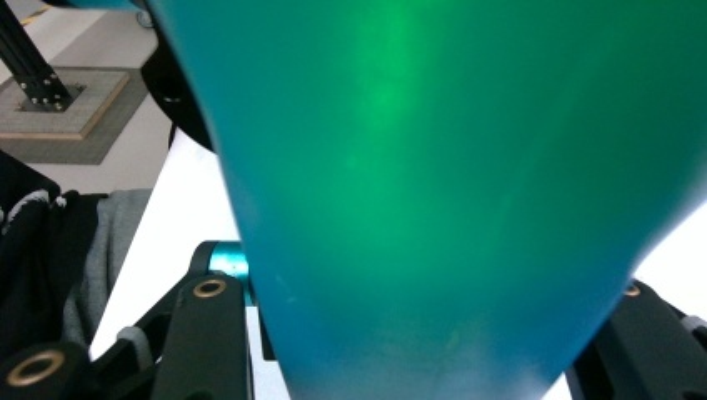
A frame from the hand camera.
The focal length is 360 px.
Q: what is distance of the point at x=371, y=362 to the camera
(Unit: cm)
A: The camera is 6.9 centimetres from the point at x=371, y=362.
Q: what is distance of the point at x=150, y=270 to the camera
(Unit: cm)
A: The camera is 20.1 centimetres from the point at x=150, y=270.
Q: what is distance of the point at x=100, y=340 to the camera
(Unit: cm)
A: The camera is 17.5 centimetres from the point at x=100, y=340.
